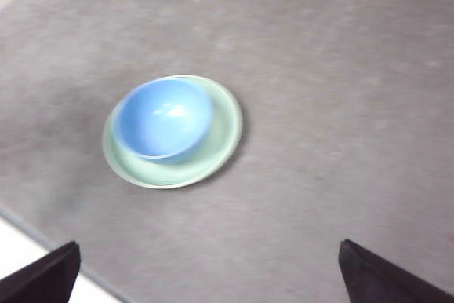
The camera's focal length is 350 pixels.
1. Which way, and how far, should the hand shift sideways to be centered on the blue bowl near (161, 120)?
Options: right 7 cm | left 7 cm
left 7 cm
2. What's the remaining forward stroke to the green plate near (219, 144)?
Options: 17 cm | 38 cm
38 cm
3. After a 20 cm push forward along its pointing axis, is the end effector still shy of the blue bowl?
Options: Yes | No
Yes
4. Right or left: which way to slide the gripper toward the green plate?
Options: right | left
right
